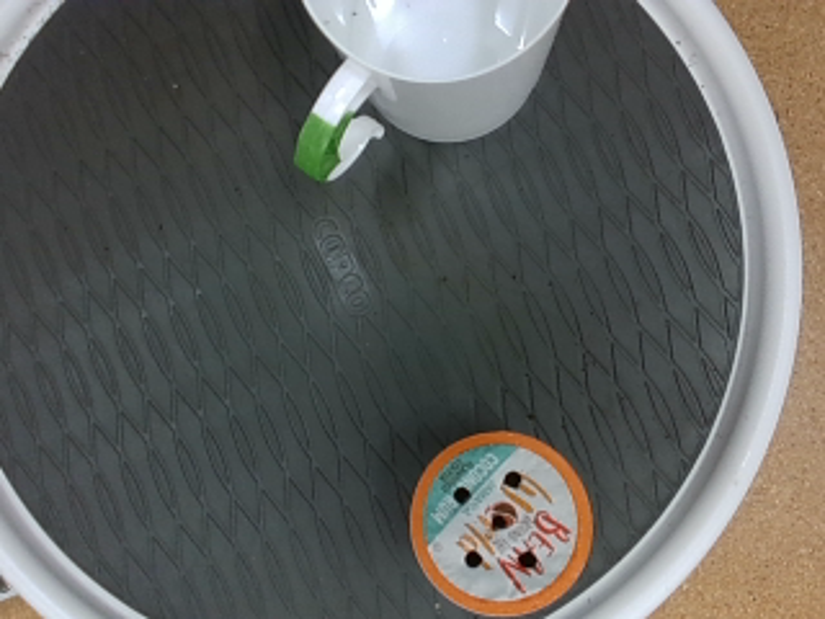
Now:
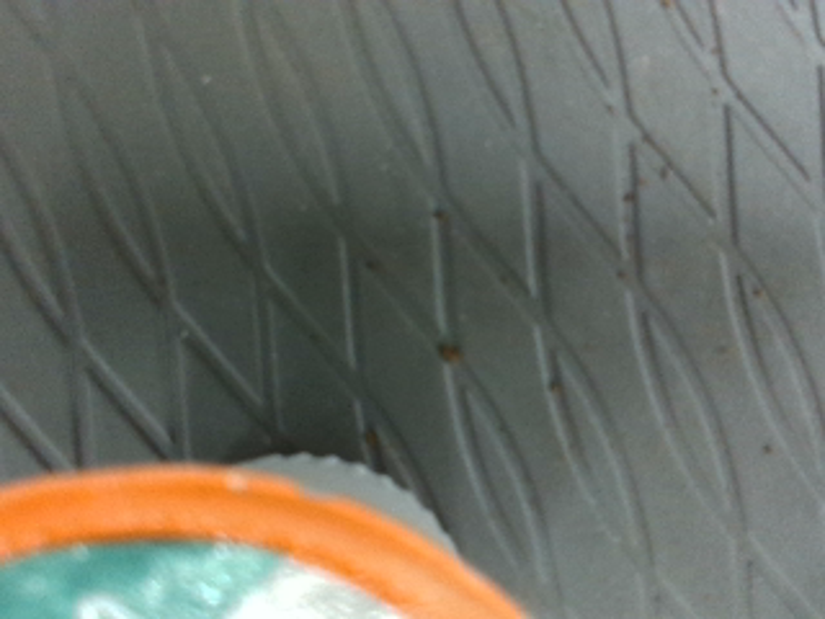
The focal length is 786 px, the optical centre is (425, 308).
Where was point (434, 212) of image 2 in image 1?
[523, 375]
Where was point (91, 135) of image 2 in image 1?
[424, 354]
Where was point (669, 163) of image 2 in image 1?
[593, 360]
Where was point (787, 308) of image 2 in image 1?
[631, 403]
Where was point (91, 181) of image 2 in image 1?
[424, 367]
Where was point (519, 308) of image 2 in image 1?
[550, 403]
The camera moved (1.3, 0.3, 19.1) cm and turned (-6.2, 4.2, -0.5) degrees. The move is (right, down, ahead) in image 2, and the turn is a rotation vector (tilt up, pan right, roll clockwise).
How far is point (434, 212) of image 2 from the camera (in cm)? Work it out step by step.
Same point in image 1: (523, 375)
Lens distortion: small
With the camera's turn undone = (523, 375) rotated by (6.2, -4.2, 0.5) degrees = (464, 290)
Disparity in y = 290 − 212 = 78 px
Pixels from centre = 290 − 308 = -18 px
Depth = (focal length × move down − pixels from centre × move ahead) ÷ disparity = (786 × 0.3 − (-18) × 19.1) ÷ 78 = (235.8 − (-343.8)) ÷ 78 = 579.6 ÷ 78 = 7.4 cm
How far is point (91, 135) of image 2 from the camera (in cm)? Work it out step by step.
Same point in image 1: (424, 354)
Lens distortion: small
With the camera's turn undone = (424, 354) rotated by (6.2, -4.2, 0.5) degrees = (366, 269)
Disparity in x = 366 − 91 = 275 px
Pixels from centre = 366 − 425 = -59 px
Depth = (focal length × move right − pixels from centre × move ahead) ÷ disparity = (786 × 1.3 − (-59) × 19.1) ÷ 275 = (1021.8 − (-1126.9)) ÷ 275 = 2148.7 ÷ 275 = 7.8 cm
